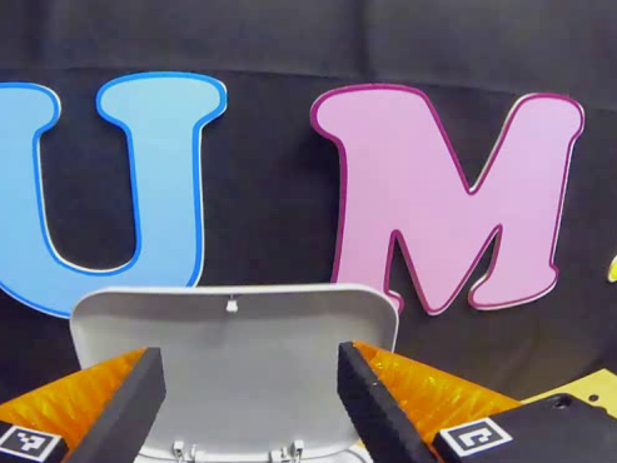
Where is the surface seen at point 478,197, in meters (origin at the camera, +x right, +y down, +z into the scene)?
(0.196, -0.037, 0.429)

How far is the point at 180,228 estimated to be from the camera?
394 millimetres

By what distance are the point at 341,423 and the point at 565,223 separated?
1.364 feet

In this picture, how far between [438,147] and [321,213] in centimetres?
14.8

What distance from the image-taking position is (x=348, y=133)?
0.381 m

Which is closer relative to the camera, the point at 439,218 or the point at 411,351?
the point at 439,218

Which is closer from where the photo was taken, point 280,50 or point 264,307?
point 264,307

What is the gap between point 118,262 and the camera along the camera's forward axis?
1.304 feet

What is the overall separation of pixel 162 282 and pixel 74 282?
104 mm

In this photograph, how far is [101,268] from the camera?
1.301 ft

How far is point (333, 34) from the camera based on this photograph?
0.353 metres

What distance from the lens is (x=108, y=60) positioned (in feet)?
1.064

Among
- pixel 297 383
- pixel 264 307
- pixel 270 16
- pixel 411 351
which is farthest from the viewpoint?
pixel 411 351

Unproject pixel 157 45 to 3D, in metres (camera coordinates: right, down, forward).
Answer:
(-0.146, -0.204, 0.330)

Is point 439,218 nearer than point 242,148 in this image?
No

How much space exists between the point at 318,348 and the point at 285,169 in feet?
0.720

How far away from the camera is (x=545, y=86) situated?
16.02 inches

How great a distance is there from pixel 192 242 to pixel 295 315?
0.216 m

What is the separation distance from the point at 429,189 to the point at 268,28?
0.253m

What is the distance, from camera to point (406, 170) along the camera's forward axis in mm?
403

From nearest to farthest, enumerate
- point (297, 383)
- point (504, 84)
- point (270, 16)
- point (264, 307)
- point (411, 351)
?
point (264, 307) < point (297, 383) < point (270, 16) < point (504, 84) < point (411, 351)

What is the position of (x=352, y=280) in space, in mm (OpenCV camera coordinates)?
(49, 63, 443)

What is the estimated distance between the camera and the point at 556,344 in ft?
1.886
